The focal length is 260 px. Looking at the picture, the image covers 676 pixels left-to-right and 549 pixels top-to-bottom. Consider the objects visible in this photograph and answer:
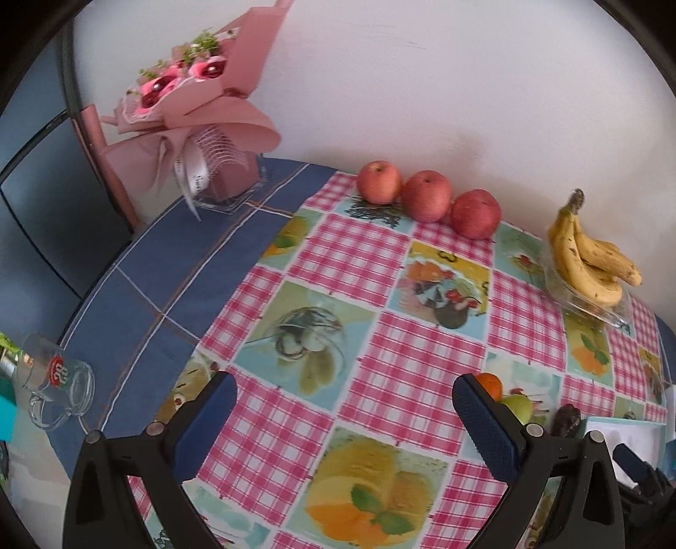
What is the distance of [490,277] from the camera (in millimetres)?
302

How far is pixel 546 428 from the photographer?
0.629 ft

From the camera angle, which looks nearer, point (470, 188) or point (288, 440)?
point (288, 440)

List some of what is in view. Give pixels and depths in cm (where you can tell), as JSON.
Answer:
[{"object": "pink bouquet", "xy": [198, 96], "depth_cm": 17.9}, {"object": "green fruit", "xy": [517, 407], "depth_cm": 18.1}, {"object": "glass mug", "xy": [59, 389]}]

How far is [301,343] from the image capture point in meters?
0.260

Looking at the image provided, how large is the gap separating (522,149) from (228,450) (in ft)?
1.754

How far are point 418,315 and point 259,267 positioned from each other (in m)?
0.202

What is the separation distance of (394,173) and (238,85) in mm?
256

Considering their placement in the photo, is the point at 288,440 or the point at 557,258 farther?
the point at 557,258

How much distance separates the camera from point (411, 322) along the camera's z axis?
26.9cm

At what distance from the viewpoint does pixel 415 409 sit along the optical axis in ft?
0.724

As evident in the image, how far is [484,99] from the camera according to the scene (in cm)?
24.9

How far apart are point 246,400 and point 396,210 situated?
334 millimetres

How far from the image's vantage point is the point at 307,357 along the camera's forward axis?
0.826 ft

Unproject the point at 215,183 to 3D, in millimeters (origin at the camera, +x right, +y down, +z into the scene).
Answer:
(-199, -178, 342)

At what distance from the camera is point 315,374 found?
242 mm

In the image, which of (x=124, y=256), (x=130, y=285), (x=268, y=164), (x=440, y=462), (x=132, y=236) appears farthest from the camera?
(x=132, y=236)

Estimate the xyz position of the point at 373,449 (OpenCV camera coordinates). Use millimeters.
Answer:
(27, 136, 201)
